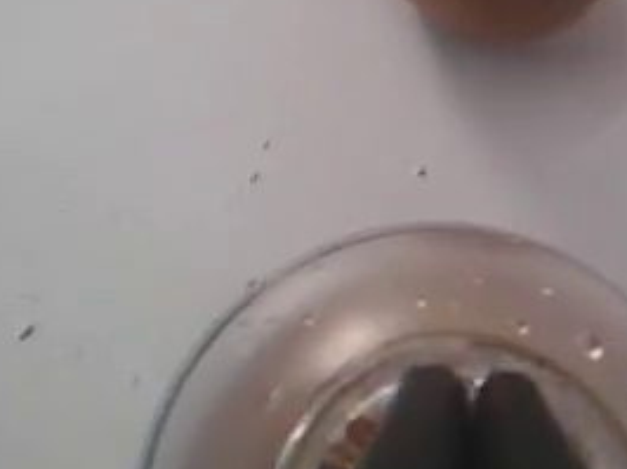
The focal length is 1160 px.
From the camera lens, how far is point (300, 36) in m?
0.355

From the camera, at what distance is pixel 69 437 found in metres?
0.321

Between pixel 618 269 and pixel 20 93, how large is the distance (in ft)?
0.596

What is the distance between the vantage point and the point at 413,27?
1.169ft

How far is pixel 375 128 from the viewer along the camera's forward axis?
13.65 inches

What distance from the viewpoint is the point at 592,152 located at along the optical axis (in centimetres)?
34.6

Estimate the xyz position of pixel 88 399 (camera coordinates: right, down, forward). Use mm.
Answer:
(-59, 44, 323)

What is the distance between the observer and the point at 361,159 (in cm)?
34.4

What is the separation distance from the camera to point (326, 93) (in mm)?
349

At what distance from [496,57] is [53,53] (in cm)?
13.2

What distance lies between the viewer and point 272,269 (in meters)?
0.334

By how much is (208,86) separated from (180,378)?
0.087 metres

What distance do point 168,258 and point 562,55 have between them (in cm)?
13.4

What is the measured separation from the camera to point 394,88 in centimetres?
35.0

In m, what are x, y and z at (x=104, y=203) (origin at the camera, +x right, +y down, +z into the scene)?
(-0.058, -0.009, 0.339)

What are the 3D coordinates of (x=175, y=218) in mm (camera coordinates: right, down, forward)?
(-39, -5, 338)

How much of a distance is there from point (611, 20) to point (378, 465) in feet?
0.952
